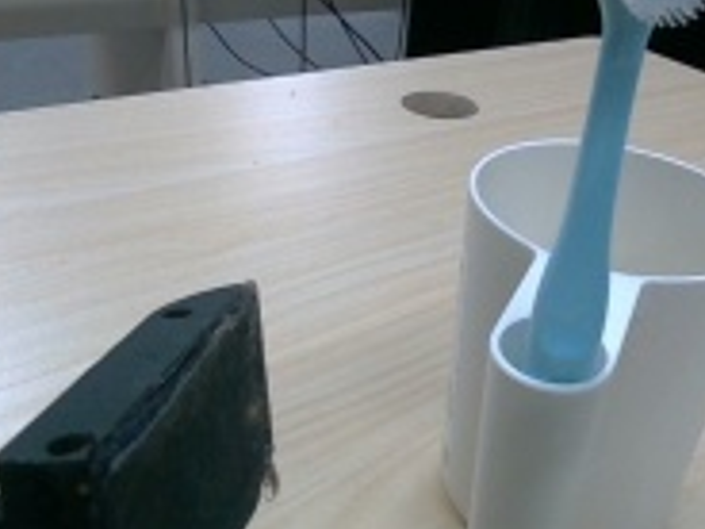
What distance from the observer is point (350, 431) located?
26.8 centimetres

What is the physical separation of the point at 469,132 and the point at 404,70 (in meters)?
0.11

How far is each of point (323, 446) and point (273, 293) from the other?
0.09 meters

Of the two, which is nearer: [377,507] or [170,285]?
[377,507]

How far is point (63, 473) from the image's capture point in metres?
0.07

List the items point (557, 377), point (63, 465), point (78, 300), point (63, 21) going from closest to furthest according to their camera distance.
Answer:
point (63, 465), point (557, 377), point (78, 300), point (63, 21)

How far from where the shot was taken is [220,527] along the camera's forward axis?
0.295 feet

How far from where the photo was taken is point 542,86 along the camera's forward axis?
1.879 ft

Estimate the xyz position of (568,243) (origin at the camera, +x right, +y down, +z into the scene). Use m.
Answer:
(0.033, -0.003, 0.124)

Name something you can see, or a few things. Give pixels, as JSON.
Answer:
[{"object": "cup", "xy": [618, 366]}]

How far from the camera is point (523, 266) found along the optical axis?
176mm

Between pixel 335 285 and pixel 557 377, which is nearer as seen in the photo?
pixel 557 377

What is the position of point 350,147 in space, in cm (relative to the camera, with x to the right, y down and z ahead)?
(0.1, -6.4, 46.1)

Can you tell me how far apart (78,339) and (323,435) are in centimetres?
9.7

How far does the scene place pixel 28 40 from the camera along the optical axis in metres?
1.59

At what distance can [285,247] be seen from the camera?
1.204 ft

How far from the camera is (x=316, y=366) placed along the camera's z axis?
0.30m

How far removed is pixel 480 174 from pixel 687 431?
0.276ft
